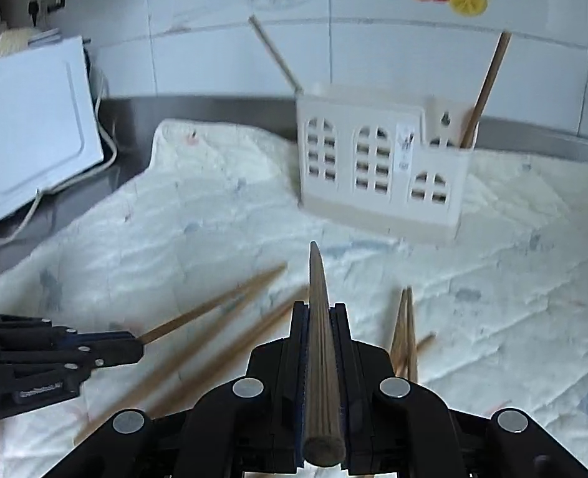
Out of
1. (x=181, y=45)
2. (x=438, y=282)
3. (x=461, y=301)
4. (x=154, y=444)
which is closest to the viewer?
(x=154, y=444)

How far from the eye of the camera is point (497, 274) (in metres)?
0.34

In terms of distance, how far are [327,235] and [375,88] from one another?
20.5 cm

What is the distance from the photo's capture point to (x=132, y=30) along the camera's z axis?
57.1 centimetres

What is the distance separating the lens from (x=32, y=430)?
0.690 ft

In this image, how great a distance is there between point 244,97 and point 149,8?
9.96 inches

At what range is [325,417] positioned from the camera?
74mm

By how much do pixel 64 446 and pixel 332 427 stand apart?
240 mm

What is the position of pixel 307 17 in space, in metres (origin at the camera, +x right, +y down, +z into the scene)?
(0.014, -0.289, 0.444)

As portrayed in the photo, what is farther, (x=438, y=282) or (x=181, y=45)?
(x=181, y=45)

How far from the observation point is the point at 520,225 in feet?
1.32

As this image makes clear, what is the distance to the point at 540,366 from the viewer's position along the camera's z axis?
23.7cm

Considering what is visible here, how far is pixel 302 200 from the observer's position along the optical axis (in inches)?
19.12

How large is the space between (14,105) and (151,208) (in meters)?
0.30

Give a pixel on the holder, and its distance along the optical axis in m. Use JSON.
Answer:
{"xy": [378, 168], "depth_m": 0.381}

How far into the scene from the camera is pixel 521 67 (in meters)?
0.36

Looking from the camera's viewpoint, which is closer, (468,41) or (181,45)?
(468,41)

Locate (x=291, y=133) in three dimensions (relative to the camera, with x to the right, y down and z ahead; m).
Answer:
(-0.004, -0.145, 0.516)
